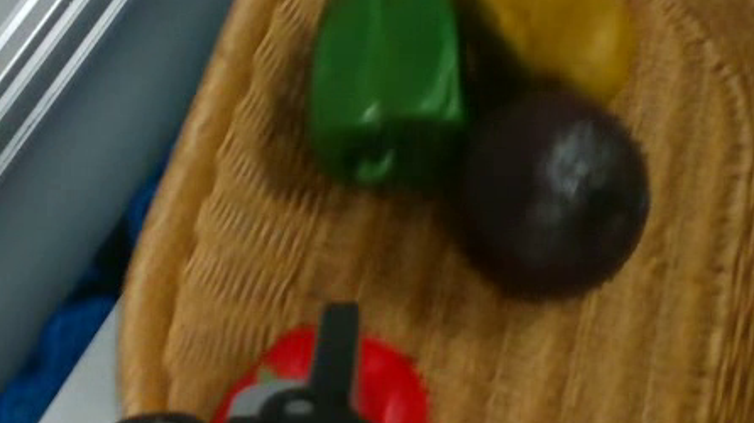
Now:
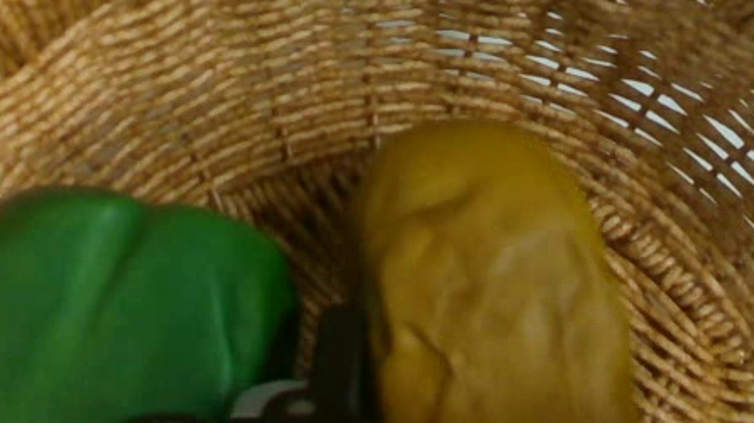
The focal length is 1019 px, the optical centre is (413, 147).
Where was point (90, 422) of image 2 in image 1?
[396, 42]
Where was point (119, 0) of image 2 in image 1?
out of view
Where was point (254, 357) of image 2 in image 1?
[451, 12]
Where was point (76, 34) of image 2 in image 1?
out of view
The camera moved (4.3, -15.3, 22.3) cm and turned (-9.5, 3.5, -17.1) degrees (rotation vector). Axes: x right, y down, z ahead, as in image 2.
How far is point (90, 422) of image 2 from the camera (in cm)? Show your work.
In image 1: (396, 42)
Lens distortion: small
Corrected for the turn = (396, 42) rotated by (9.5, -3.5, 17.1) degrees = (391, -141)
Disparity in y = -141 - 422 = -563 px
Pixels from centre = -141 - 147 = -288 px
Depth = (focal length · move down - pixels from centre · move ahead) / disparity = (1019 · (-15.3) - (-288) · 22.3) / (-563) = (-15590.7 - (-6422.4)) / (-563) = -9168.3 / (-563) = 16.3 cm
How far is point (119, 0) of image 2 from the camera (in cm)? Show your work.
In image 1: out of view, so can't triangulate
Depth ≈ 19.3 cm
